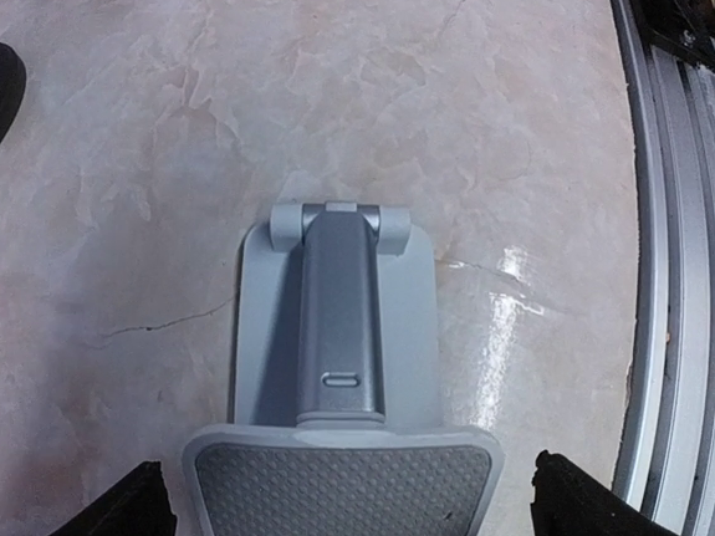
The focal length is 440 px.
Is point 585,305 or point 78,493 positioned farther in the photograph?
point 585,305

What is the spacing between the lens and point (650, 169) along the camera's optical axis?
7.21 inches

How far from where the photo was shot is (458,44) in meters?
0.198

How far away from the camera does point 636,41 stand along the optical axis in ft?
0.714

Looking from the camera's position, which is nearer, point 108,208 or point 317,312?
point 317,312

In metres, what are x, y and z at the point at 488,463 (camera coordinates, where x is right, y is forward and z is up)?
(0.026, 0.079, -0.039)

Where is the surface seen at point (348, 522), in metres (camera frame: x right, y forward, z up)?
(-0.002, 0.082, -0.054)

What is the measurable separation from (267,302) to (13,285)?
4.49 inches

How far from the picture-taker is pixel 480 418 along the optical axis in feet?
0.466

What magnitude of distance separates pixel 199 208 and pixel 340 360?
0.090 meters

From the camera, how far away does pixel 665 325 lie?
0.157 m

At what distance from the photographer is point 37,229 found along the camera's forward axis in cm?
15.3

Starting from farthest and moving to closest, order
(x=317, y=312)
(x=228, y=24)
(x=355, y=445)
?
(x=228, y=24), (x=317, y=312), (x=355, y=445)

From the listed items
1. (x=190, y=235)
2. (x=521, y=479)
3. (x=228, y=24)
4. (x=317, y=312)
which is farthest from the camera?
(x=228, y=24)

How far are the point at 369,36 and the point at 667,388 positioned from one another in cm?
21.1

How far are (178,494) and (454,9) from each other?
259 mm

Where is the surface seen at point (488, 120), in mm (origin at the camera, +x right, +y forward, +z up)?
(58, 183, 66)

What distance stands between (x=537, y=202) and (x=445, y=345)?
0.239 ft

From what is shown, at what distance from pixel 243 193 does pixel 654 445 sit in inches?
7.72

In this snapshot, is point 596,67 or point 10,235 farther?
point 596,67

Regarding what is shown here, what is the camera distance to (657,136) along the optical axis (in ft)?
0.627

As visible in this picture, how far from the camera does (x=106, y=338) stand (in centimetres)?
14.2

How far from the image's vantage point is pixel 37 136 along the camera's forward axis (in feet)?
0.552
